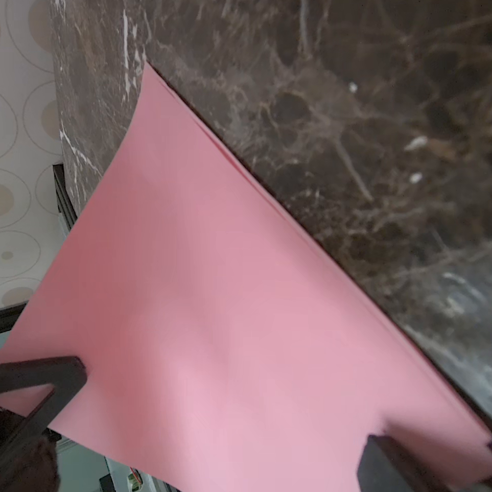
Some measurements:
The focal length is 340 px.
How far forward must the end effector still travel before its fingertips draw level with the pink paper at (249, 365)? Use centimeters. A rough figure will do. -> 5 cm along the approach axis.
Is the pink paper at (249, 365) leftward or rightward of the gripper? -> Looks like right.
